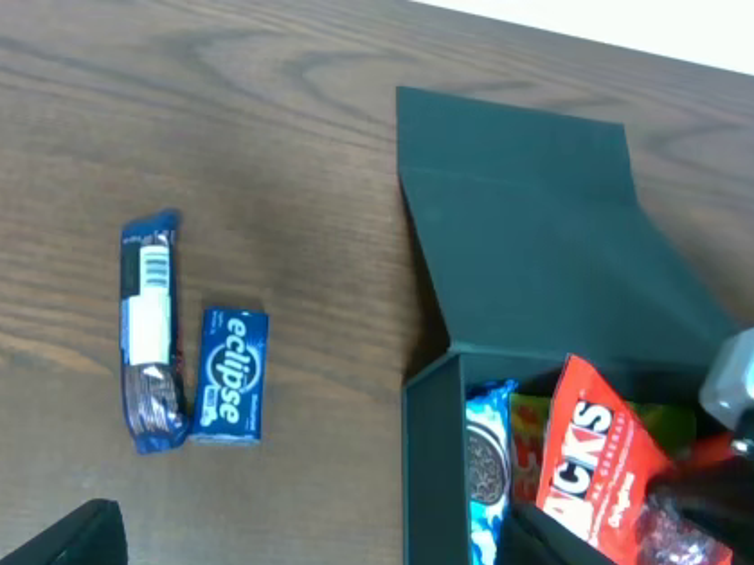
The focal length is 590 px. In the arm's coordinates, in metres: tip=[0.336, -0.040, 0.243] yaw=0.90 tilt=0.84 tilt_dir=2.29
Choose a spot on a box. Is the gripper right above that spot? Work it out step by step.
Box: pixel (556, 278)
Spot straight below the gripper: (213, 541)
Gap right in the picture ≈ 0.200 m
Gap up in the picture ≈ 0.157 m
Picture right, in the arm's axes = (cos(yaw), sin(yaw)) = (cos(0.90), sin(0.90)) = (0.622, 0.783)
Picture up, in the arm's axes = (-sin(yaw), cos(yaw)) = (-0.783, 0.622)
Move = gap right · picture right + gap up · picture up = 0.200 · (0.622, 0.783) + 0.157 · (-0.783, 0.622) = (0.001, 0.254) m
Target = tip + move = (0.336, -0.040) + (0.001, 0.254) = (0.337, 0.214) m
Distance to move = √(0.001² + 0.254²) = 0.254 m
Lined up (within 0.02 m)? 0.254 ≥ 0.02, so no
